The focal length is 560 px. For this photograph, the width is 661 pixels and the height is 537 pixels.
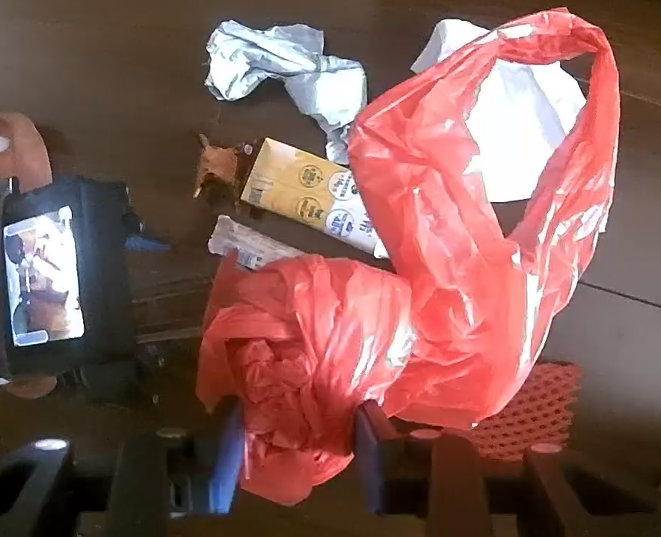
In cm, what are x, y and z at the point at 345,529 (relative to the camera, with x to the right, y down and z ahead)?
(1.3, 19.9, 39.3)

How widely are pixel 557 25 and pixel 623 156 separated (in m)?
0.261

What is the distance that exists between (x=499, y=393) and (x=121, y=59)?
0.436 metres

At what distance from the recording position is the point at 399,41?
0.391m

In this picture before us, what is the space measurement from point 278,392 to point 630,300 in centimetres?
31.0

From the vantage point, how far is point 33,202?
23.5 cm

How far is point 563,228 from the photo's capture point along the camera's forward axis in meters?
0.143

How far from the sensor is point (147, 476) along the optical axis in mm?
78

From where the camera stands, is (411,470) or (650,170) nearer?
(411,470)

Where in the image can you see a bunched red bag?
(433,250)

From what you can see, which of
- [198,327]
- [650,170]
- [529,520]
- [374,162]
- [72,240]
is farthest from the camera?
[198,327]

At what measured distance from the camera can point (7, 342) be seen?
0.767 ft

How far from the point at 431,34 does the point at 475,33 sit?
0.041 meters

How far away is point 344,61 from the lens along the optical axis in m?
0.381

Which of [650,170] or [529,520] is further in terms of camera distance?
[650,170]

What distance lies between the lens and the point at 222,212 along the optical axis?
1.369 feet

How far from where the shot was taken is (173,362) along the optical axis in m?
0.422

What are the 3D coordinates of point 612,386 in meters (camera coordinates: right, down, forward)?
(0.200, 0.082, 0.353)
